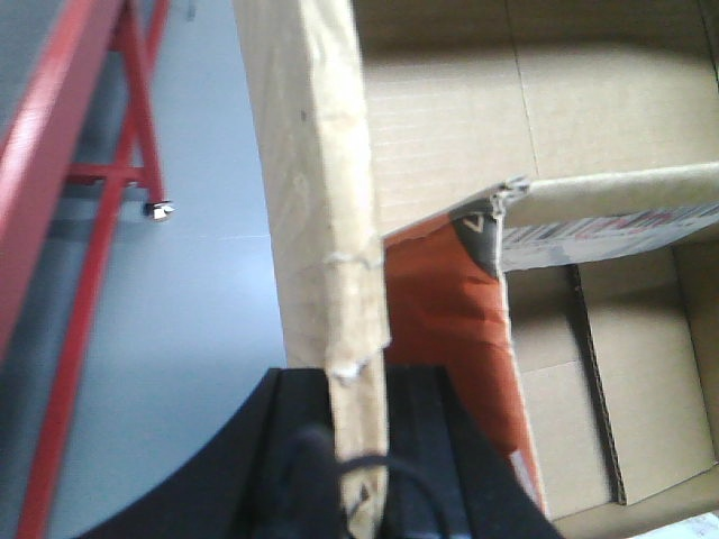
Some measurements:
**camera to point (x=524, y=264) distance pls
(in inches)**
10.3

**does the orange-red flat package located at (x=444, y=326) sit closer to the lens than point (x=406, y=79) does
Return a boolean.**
true

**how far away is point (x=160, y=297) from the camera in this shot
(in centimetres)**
106.3

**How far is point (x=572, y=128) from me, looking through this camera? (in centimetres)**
32.0

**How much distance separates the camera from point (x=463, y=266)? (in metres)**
0.159

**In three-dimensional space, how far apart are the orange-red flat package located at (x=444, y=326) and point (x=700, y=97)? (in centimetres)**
28.7

